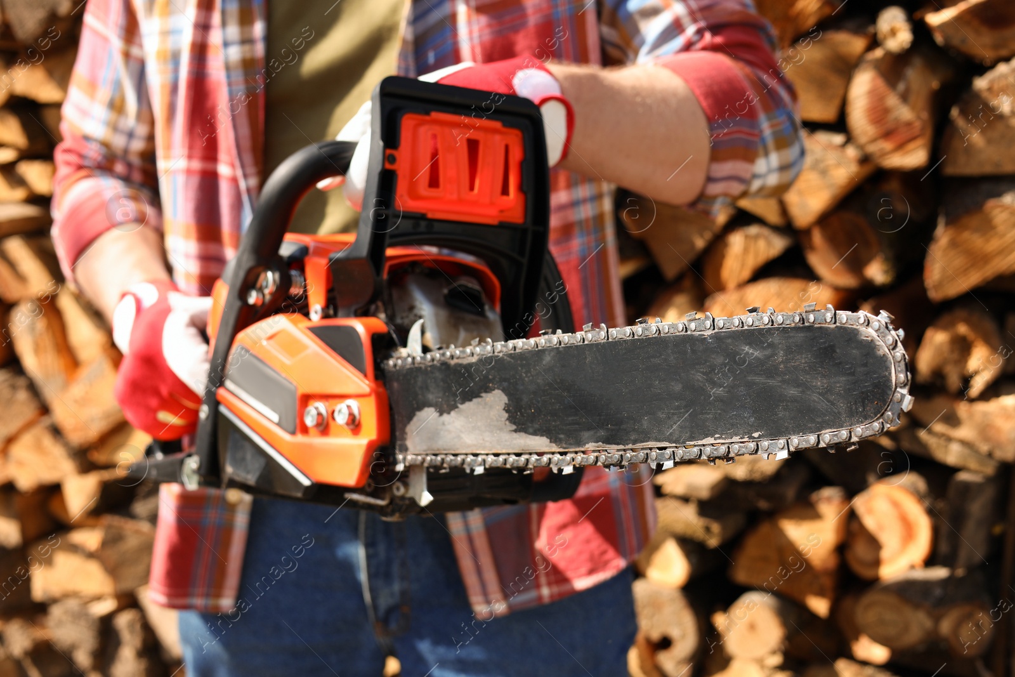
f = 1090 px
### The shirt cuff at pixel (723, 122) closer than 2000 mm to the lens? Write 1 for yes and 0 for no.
1

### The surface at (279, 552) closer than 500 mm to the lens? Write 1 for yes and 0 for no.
0

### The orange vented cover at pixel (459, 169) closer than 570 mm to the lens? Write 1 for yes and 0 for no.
0

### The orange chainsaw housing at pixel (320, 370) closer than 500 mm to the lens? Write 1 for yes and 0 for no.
0

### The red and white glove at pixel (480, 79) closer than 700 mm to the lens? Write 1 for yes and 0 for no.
0

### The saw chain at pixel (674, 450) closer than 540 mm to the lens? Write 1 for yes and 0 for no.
0

